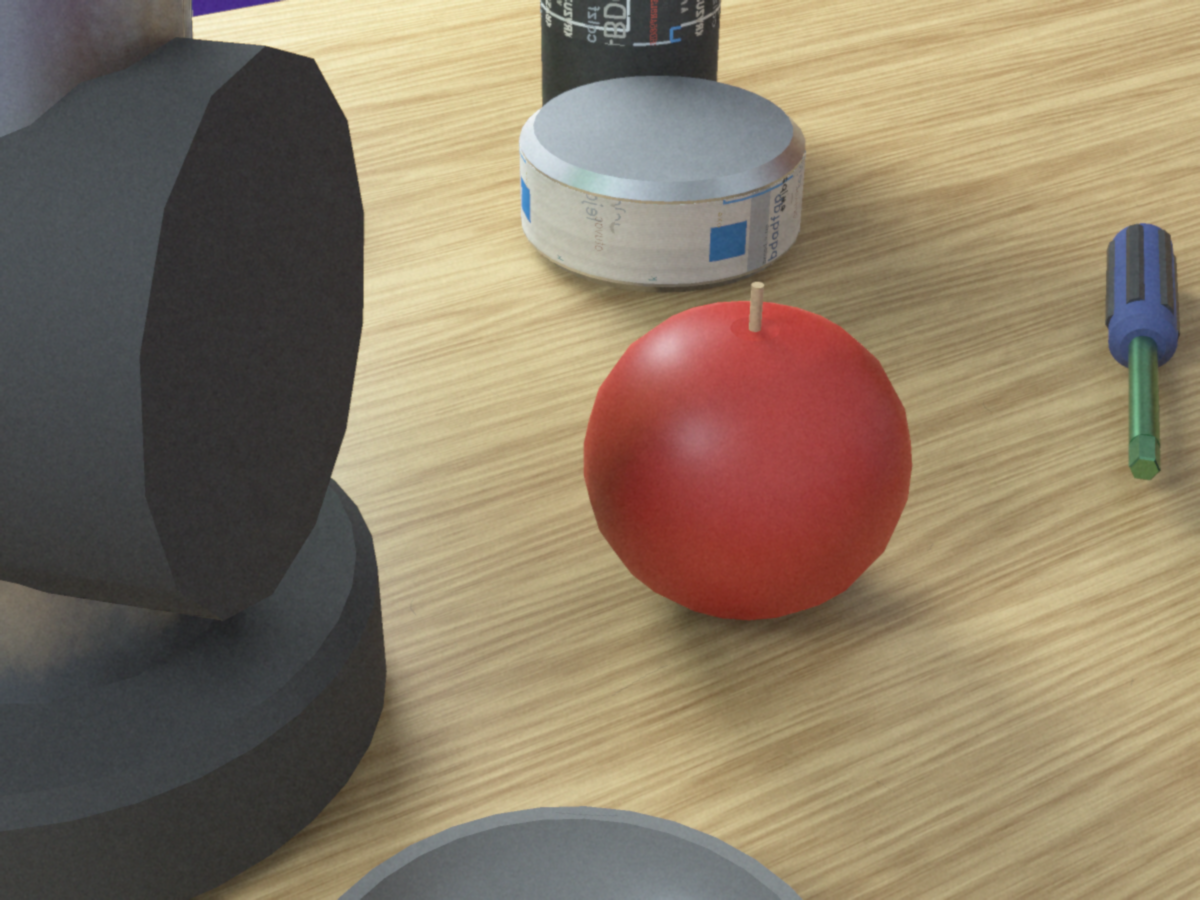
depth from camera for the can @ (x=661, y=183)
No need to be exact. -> The depth is 479 mm.
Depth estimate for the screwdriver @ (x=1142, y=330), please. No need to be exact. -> About 454 mm from the camera.
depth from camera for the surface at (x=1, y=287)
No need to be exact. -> The camera is 247 mm from the surface at (x=1, y=287).
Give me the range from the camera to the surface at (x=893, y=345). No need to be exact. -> About 475 mm.
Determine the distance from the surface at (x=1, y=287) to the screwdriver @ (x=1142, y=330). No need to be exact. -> Approximately 308 mm.
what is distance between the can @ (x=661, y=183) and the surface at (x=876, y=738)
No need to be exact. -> I'd say 191 mm.
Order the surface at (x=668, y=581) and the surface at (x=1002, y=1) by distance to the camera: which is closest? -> The nearer one is the surface at (x=668, y=581).
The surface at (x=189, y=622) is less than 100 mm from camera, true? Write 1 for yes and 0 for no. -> 0
